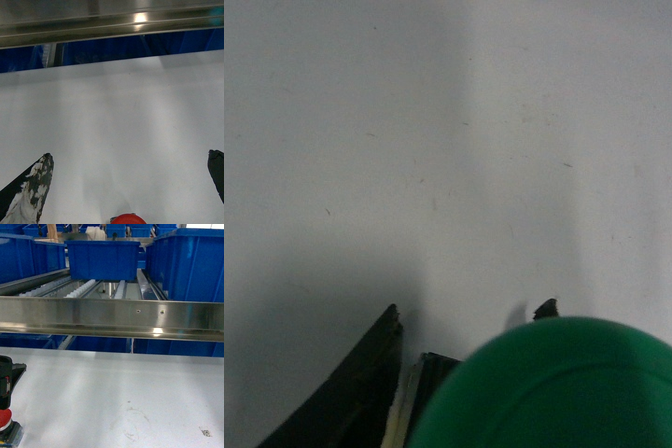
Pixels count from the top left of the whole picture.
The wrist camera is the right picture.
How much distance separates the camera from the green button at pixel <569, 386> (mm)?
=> ~59 millimetres
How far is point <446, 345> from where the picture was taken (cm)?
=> ~10.4 centimetres
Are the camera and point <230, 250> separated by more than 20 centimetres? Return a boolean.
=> False
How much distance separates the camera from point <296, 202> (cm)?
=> ~10.4 centimetres
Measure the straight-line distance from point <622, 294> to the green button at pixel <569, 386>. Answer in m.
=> ~0.071 metres
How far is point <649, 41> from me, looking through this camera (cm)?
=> ~14.8 centimetres
